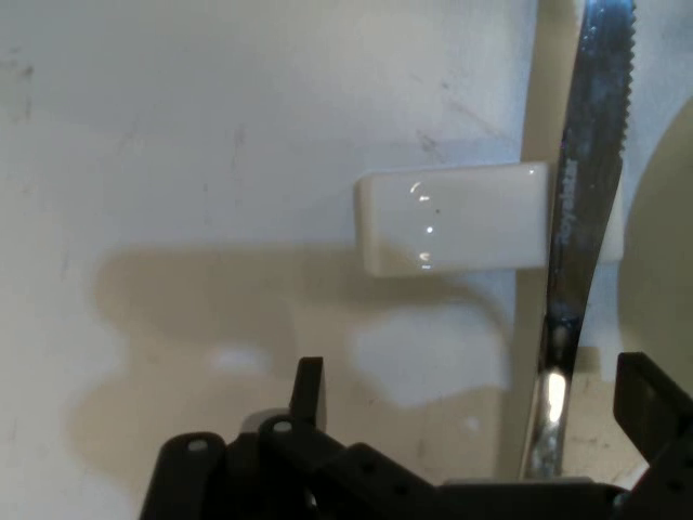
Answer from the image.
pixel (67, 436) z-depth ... 21.3 centimeters
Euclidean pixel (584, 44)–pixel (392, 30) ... 5.6 centimeters
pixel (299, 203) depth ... 20.6 centimeters
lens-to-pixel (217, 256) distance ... 20.7 centimeters
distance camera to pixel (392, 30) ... 20.1 centimeters
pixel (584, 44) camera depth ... 18.7 centimeters
